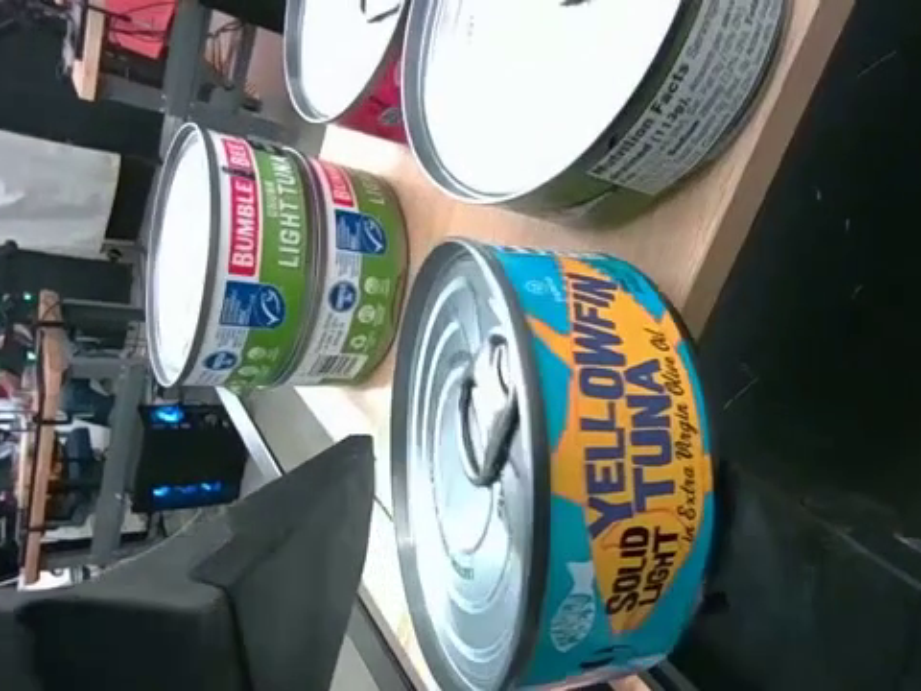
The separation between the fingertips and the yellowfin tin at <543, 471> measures 2.7 cm.
